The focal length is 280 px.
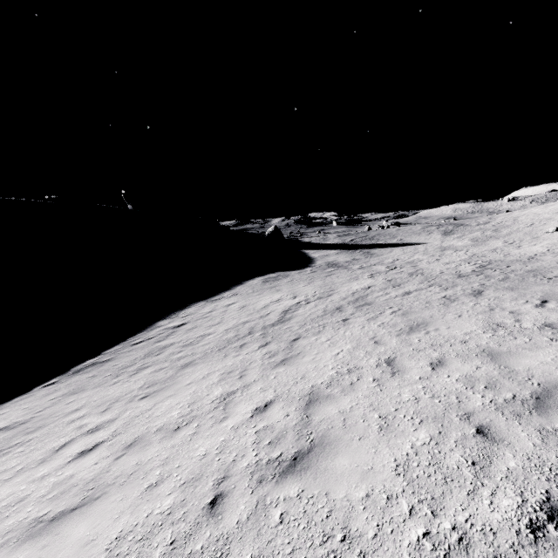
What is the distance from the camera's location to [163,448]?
5855 mm

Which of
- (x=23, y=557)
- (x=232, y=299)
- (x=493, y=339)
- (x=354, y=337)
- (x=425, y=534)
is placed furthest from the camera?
(x=232, y=299)

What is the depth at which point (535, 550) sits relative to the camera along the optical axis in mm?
2699

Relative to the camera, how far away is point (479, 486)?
3.44 meters

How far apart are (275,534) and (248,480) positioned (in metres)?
1.05

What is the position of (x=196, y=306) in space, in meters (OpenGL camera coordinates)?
(-5.85, -1.95, -19.81)

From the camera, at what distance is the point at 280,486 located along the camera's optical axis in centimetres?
419

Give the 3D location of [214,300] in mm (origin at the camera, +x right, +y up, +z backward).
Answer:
(-4813, -1583, -20672)

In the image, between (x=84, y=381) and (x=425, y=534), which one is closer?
(x=425, y=534)

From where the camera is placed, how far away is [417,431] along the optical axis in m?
4.55

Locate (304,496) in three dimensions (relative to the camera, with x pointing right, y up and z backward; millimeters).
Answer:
(362, -3061, -3926)

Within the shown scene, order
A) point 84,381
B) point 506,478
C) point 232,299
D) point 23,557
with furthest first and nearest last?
point 232,299
point 84,381
point 23,557
point 506,478

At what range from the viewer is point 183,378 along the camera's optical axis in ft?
30.3

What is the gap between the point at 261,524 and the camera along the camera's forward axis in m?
3.69

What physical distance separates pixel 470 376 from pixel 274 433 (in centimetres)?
412

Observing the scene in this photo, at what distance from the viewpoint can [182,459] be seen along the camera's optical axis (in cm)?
538

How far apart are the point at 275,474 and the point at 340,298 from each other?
10.9m

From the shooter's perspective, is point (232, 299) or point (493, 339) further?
point (232, 299)

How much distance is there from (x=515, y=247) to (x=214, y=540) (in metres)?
27.0

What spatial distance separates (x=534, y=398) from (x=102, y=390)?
11914 millimetres

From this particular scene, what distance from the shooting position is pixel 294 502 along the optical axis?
12.7 ft

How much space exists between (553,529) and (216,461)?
4585mm

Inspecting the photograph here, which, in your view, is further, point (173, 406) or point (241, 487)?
point (173, 406)
